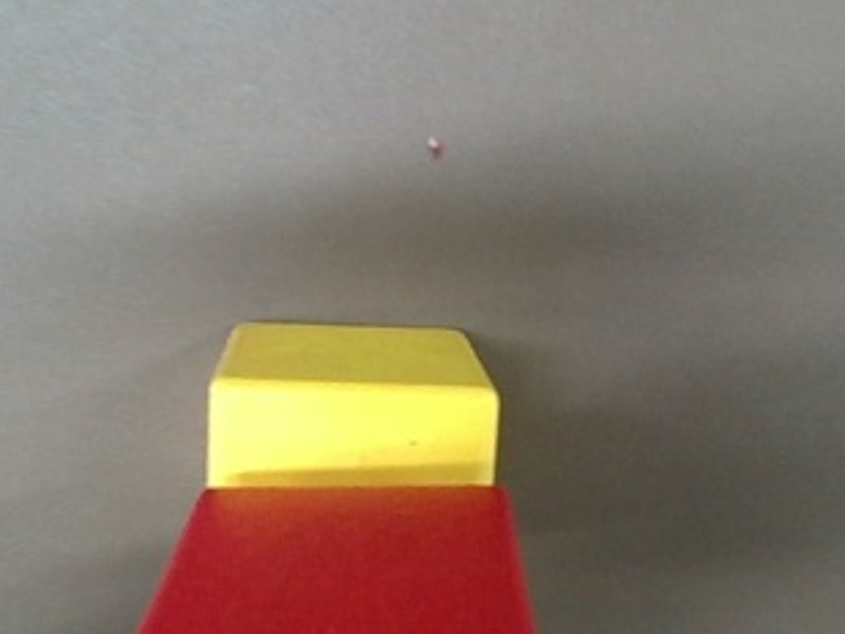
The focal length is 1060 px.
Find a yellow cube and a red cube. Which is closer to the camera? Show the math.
Yellow cube: at (351, 403), depth ≈ 17.6 cm
Red cube: at (326, 605), depth ≈ 13.5 cm
Comparison: 13.5 < 17.6
Closer to the camera: red cube
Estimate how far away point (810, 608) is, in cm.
25.3
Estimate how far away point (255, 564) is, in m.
0.145
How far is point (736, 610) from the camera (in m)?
0.252
